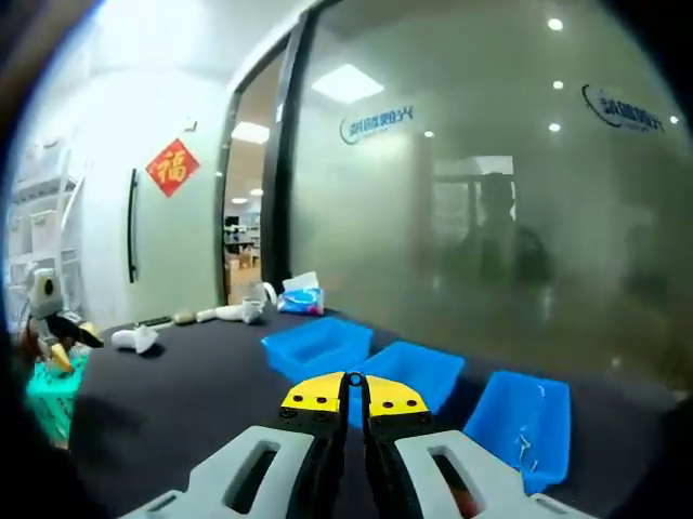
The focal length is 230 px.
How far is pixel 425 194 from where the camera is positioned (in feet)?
1.493

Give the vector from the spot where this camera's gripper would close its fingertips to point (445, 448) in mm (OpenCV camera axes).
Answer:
(13, -4, -82)

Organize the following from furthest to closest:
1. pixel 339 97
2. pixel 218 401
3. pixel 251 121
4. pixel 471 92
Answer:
pixel 251 121 > pixel 339 97 > pixel 471 92 > pixel 218 401

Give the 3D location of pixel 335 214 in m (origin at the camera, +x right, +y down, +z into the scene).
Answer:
(-0.065, -0.148, 0.642)

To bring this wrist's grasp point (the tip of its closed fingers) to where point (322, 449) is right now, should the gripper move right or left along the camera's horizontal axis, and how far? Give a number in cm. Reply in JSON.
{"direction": "left", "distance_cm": 2.2}

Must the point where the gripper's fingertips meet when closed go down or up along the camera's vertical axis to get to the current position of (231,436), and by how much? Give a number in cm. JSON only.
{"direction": "down", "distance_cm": 14.5}

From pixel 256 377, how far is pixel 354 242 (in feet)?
1.343

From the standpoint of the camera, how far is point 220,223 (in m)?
1.442

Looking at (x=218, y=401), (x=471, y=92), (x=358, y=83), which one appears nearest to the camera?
(x=218, y=401)

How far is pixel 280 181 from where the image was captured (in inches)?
30.59

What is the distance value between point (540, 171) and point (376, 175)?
37.8 centimetres

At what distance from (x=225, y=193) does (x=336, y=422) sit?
177.4 centimetres

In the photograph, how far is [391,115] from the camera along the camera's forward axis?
480 millimetres

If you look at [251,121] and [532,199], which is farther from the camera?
[251,121]

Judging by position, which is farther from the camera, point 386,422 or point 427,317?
point 427,317

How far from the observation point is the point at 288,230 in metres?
0.818

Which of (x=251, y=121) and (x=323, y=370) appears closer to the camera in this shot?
(x=323, y=370)

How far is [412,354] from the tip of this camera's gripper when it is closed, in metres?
0.242

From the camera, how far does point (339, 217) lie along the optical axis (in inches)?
24.94

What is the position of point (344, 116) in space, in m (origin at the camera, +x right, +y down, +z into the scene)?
(-0.039, -0.451, 0.581)

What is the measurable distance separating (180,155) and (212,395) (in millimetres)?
1678

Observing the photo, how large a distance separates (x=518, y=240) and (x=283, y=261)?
75.2 cm

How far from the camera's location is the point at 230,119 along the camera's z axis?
132.1 centimetres

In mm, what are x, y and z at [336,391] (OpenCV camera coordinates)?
(-9, 53, 86)

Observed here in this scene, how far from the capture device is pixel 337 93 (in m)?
0.592

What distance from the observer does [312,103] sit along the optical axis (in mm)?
679

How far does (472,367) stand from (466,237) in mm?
247
